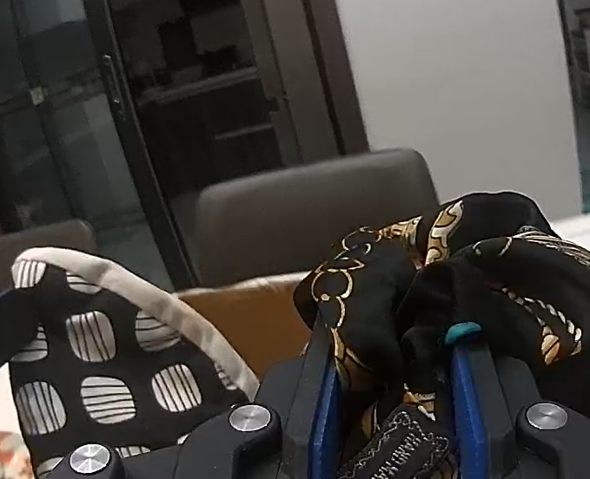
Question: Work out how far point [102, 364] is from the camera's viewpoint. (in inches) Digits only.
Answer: 6.5

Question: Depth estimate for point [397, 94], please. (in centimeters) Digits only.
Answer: 140.2

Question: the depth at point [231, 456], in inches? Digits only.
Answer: 3.0

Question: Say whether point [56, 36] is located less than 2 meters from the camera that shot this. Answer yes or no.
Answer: yes

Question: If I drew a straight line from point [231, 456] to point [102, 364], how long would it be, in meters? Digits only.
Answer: 0.104

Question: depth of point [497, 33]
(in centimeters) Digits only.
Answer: 127.8

